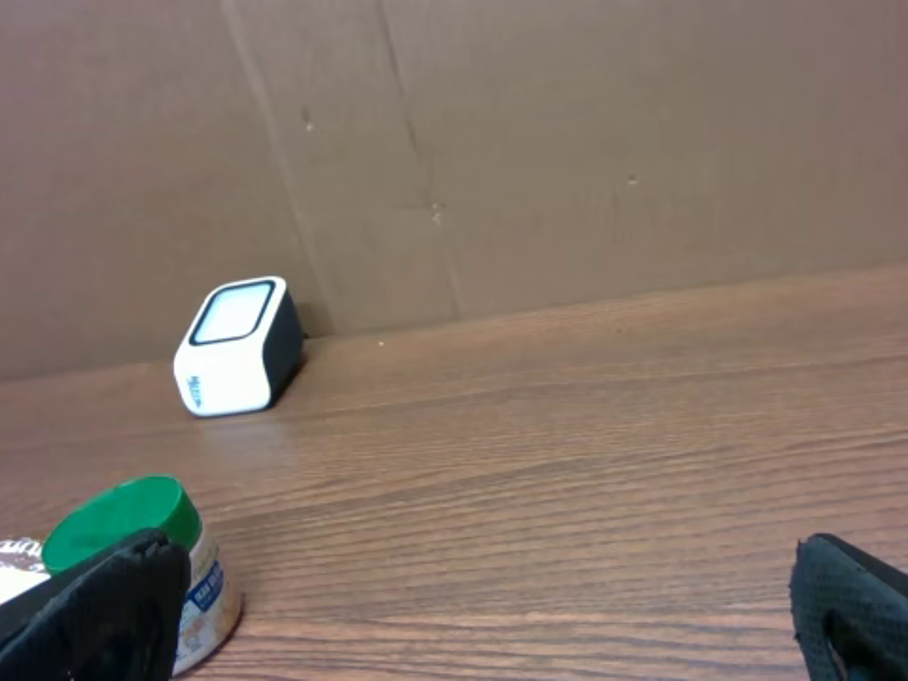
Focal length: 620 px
[INFO] end effector to the jar located at x=148, y=502 axial (centimetres): 17.5
[INFO] required lateral move for the jar located at x=148, y=502: left
